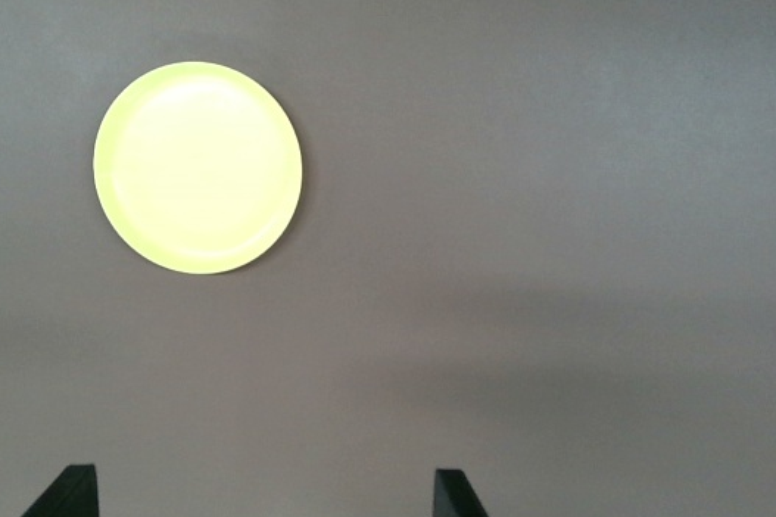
Tell me how wide the yellow plate is. (Unit: metres) A rough figure will do. Number only.
0.18
From the camera, how far is the yellow plate, in metres? A rough figure will do. Number only.
0.51
